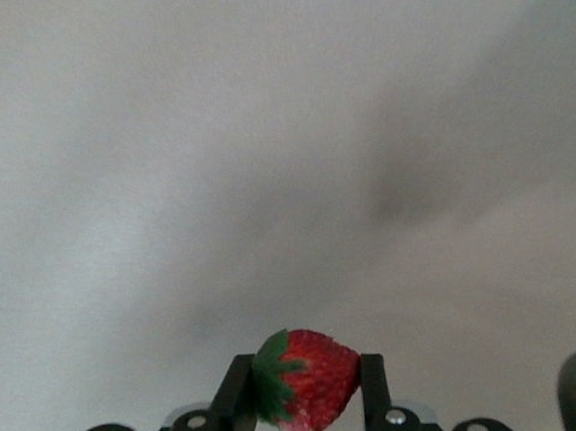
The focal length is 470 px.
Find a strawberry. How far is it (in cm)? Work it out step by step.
Pixel: (305, 374)
Edges: (254, 358), (346, 404)
Size in the image = sqrt((346 - 254)**2 + (404 - 358)**2) = 103 px
Real size ~ 3.2 cm
Depth = focal length * real size / size in the image = 470 * 3.2 / 103 = 14.6 cm
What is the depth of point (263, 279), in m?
0.267
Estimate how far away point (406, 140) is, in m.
0.232
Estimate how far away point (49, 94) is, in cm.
23.3
